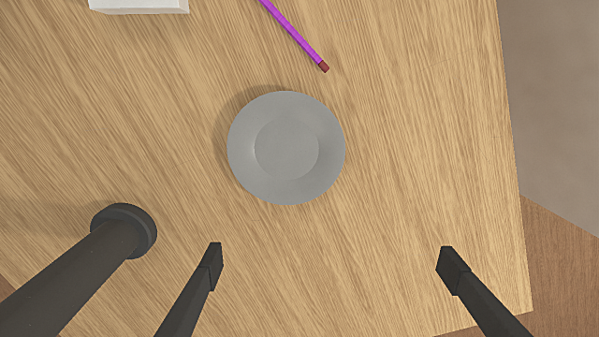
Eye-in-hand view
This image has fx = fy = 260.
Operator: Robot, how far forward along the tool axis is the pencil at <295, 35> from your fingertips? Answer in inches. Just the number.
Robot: 9.4
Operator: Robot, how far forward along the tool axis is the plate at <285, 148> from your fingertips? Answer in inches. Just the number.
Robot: 9.5
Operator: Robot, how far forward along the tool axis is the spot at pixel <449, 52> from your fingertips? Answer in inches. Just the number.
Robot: 9.8
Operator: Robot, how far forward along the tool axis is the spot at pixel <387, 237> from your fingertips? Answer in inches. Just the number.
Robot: 9.6
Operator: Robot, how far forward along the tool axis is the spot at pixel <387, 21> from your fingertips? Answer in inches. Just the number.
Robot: 9.8
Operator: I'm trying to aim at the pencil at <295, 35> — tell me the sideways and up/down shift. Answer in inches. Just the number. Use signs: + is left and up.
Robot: 0.8, 4.7
